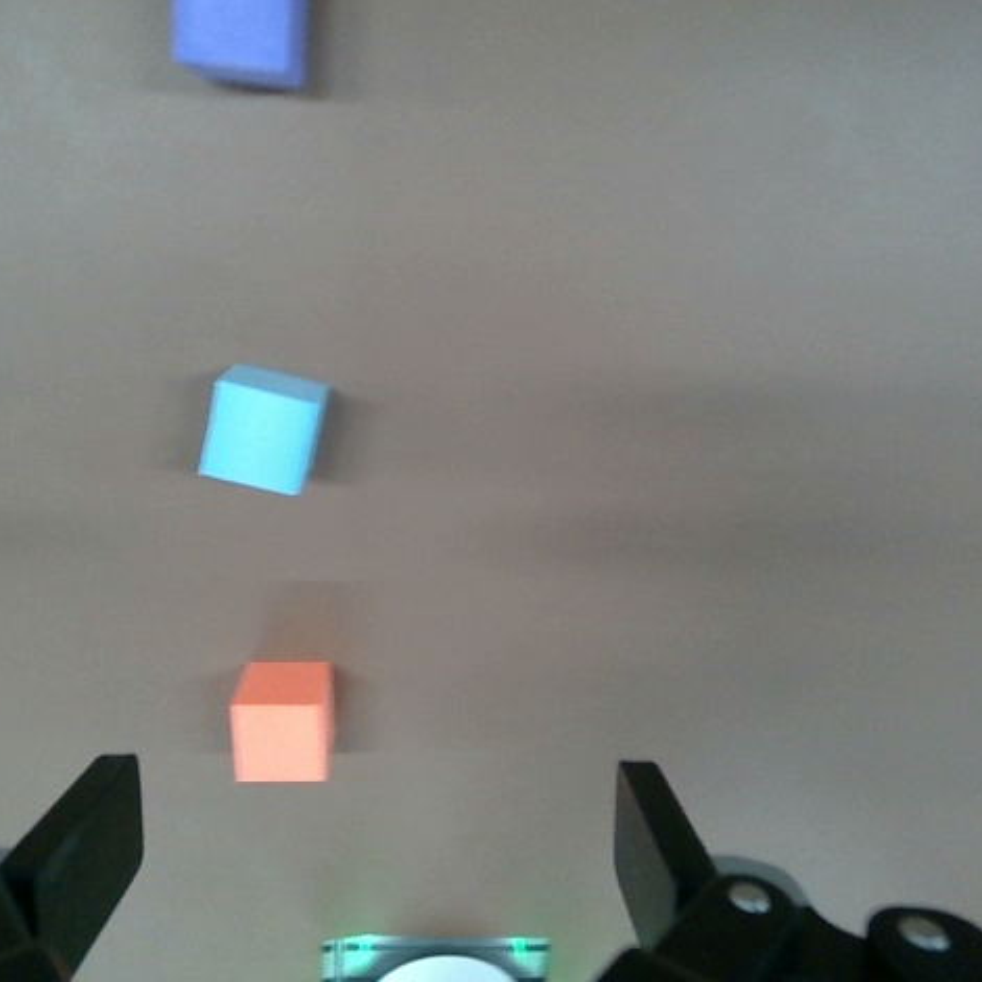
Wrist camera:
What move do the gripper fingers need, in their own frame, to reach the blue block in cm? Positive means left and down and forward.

[9.3, -5.3, 33.7]

